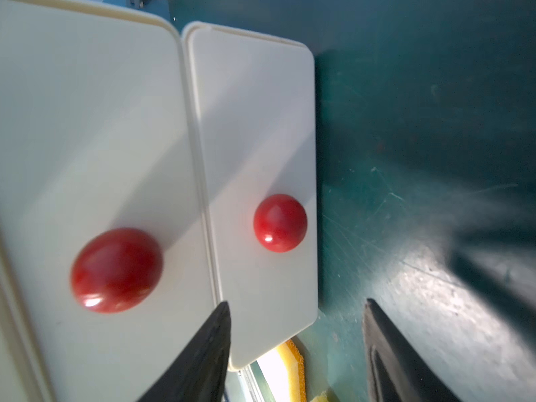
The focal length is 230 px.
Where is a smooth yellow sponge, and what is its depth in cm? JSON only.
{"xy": [281, 364], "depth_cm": 22.0}
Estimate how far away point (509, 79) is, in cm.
6.7
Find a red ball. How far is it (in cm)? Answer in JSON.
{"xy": [118, 265], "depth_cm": 8.6}
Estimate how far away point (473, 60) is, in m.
0.07
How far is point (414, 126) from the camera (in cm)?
9.2
